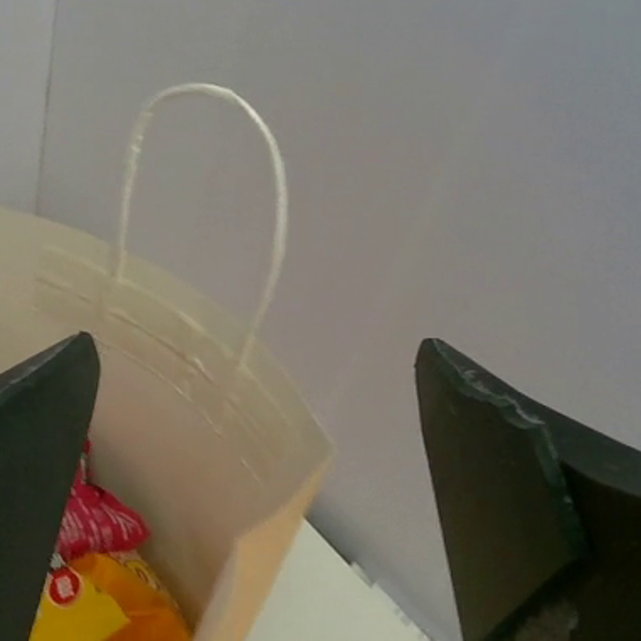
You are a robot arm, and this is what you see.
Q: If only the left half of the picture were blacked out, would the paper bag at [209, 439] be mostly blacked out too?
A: yes
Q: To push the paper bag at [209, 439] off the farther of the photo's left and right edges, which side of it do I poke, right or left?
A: left
